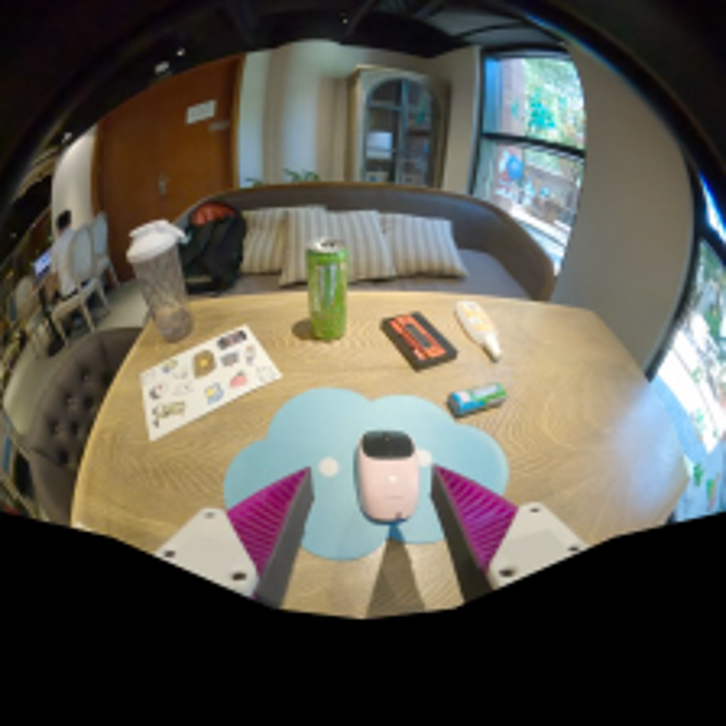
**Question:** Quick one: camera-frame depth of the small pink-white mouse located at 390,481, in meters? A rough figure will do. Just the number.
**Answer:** 0.25

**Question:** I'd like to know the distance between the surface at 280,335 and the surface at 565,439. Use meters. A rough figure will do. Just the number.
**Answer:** 0.47

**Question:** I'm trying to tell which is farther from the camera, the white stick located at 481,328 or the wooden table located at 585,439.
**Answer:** white stick

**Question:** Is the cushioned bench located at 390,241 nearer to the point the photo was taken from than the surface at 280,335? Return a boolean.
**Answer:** false

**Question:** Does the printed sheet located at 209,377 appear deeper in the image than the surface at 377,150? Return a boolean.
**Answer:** false

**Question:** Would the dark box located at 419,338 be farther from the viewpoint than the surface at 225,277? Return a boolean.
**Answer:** false

